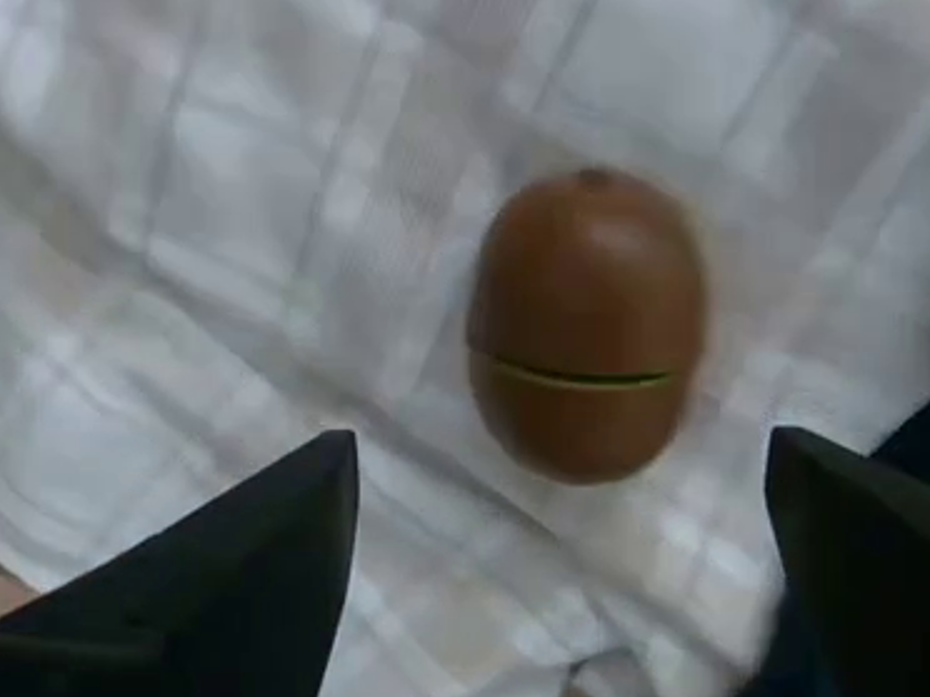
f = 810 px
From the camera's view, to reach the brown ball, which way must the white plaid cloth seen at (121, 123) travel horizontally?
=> right
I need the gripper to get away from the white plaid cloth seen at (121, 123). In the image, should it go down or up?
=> down
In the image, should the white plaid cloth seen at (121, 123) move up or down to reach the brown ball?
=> down
